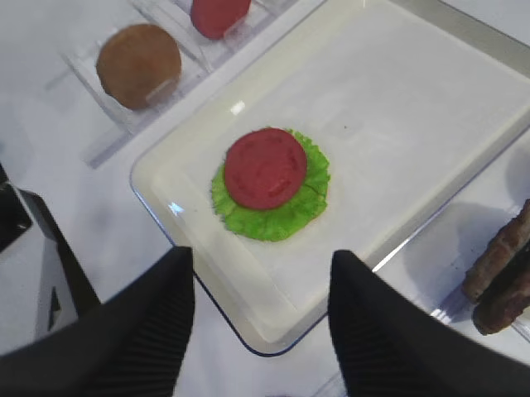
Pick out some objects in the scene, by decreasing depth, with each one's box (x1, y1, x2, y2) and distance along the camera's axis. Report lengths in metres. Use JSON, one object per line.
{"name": "clear plastic container", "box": [63, 0, 296, 167], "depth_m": 0.507}
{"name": "red tomato slice", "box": [191, 0, 251, 40], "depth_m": 0.467}
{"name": "brown bun", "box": [96, 24, 181, 110], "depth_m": 0.436}
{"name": "white tray", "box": [132, 0, 530, 355], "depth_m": 0.402}
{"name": "red tomato slice", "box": [224, 128, 307, 210], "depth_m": 0.384}
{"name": "green lettuce leaf", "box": [211, 129, 330, 242], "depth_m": 0.366}

